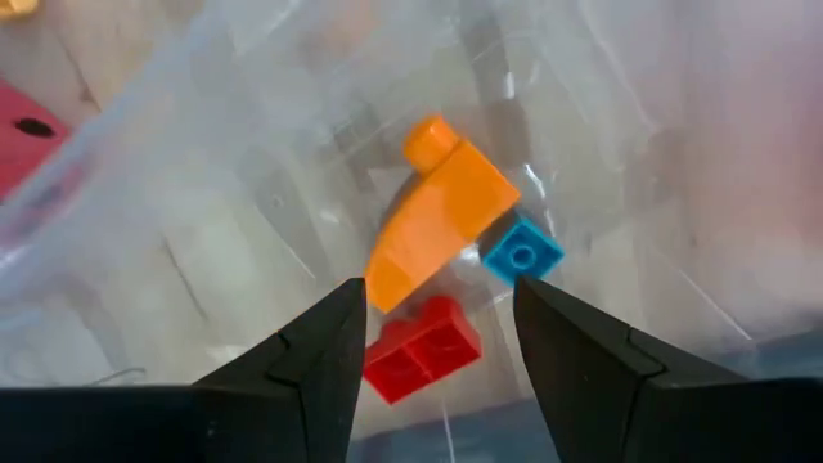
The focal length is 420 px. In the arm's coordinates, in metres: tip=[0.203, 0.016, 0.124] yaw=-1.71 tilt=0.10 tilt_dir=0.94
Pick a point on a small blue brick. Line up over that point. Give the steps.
Small blue brick: at (522, 252)
Going straight down, the gripper lands at: (450, 204)
Error right in the picture ≈ 0.040 m
Error up in the picture ≈ -0.030 m
Picture right, in the arm's axes = (cos(yaw), sin(yaw)) = (cos(-1.71), sin(-1.71)) = (-0.139, -0.990)
Picture up, in the arm's axes = (-sin(yaw), cos(yaw)) = (0.990, -0.139)
Move = error right * picture right + error up * picture up = 0.040 * (-0.139, -0.990) + (-0.030) * (0.990, -0.139) = (-0.035, -0.035) m
Target = tip + move = (0.203, 0.016) + (-0.035, -0.035) = (0.168, -0.019) m
Distance to move = sqrt((-0.035)^2 + (-0.035)^2) = 0.049 m
Already lined up (within 0.02 m)? 0.049 >= 0.02, so no
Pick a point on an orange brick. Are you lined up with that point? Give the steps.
Orange brick: at (443, 220)
Going straight down, the gripper lands at: (450, 204)
Error right in the picture ≈ -0.003 m
Error up in the picture ≈ -0.008 m
Picture right, in the arm's axes = (cos(yaw), sin(yaw)) = (cos(-1.71), sin(-1.71)) = (-0.139, -0.990)
Picture up, in the arm's axes = (-sin(yaw), cos(yaw)) = (0.990, -0.139)
Move = error right * picture right + error up * picture up = -0.003 * (-0.139, -0.990) + (-0.008) * (0.990, -0.139) = (-0.008, 0.004) m
Target = tip + move = (0.203, 0.016) + (-0.008, 0.004) = (0.195, 0.020) m
Distance to move = sqrt((-0.008)^2 + 0.004^2) = 0.009 m
Lined up (within 0.02 m)? 0.009 < 0.02, so yes
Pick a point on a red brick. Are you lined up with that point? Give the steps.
Red brick: at (418, 350)
Going straight down, the gripper lands at: (450, 204)
Error right in the picture ≈ -0.015 m
Error up in the picture ≈ -0.085 m
Picture right, in the arm's axes = (cos(yaw), sin(yaw)) = (cos(-1.71), sin(-1.71)) = (-0.139, -0.990)
Picture up, in the arm's axes = (-sin(yaw), cos(yaw)) = (0.990, -0.139)
Move = error right * picture right + error up * picture up = -0.015 * (-0.139, -0.990) + (-0.085) * (0.990, -0.139) = (-0.082, 0.027) m
Target = tip + move = (0.203, 0.016) + (-0.082, 0.027) = (0.121, 0.043) m
Distance to move = sqrt((-0.082)^2 + 0.027^2) = 0.086 m
Lined up (within 0.02 m)? 0.086 >= 0.02, so no
